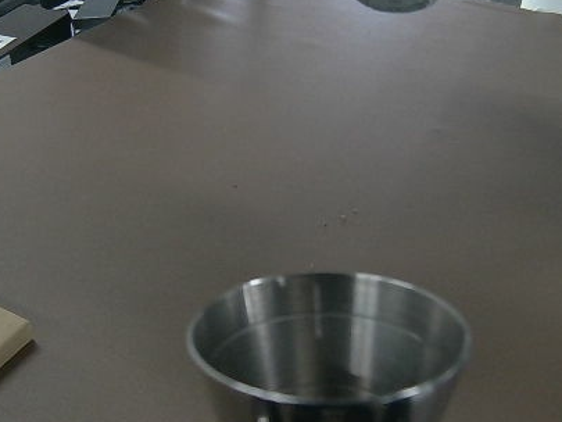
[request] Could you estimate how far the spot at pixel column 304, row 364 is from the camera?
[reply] About 13cm.
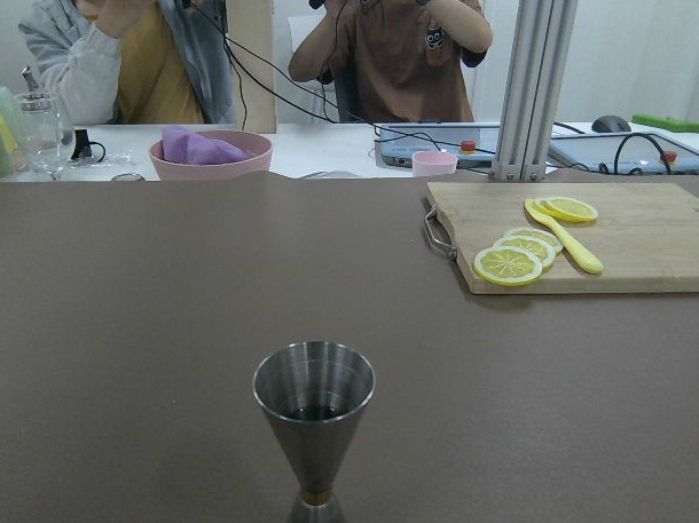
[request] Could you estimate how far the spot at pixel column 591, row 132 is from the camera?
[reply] About 132cm.
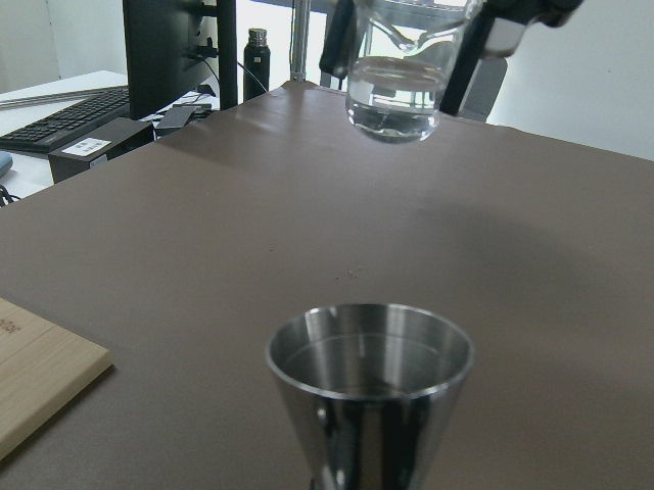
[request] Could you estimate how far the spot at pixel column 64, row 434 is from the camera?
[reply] About 36cm.
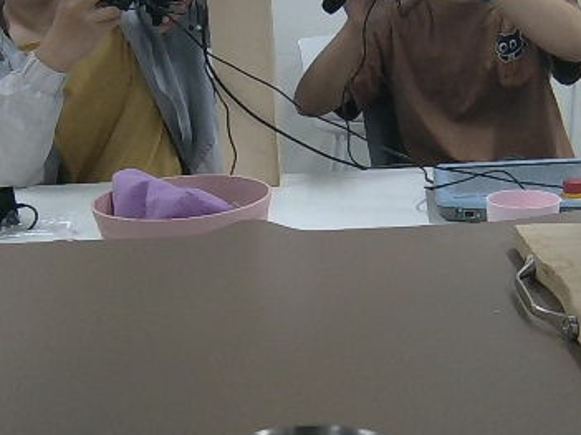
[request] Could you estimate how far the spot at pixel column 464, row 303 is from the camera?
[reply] About 50cm.
